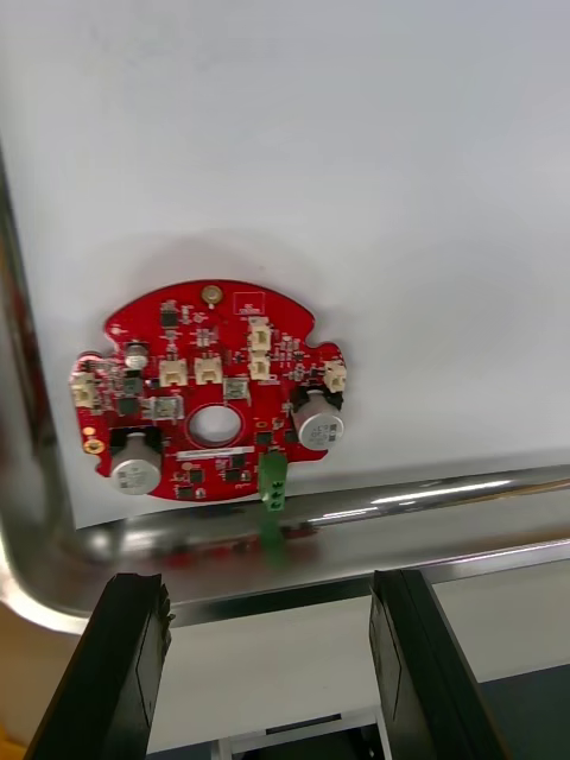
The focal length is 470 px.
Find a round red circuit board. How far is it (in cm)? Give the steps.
Pixel: (207, 391)
Endpoints: (71, 375), (342, 406)
Size in the image = √((342 − 71)² + (406 − 375)²) = 273 px
True size ≈ 8.9 cm
Depth = focal length × true size ÷ size in the image = 470 × 8.9 ÷ 273 = 15.3 cm
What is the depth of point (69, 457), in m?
0.17
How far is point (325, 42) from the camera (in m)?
0.14
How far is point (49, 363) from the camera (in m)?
0.15
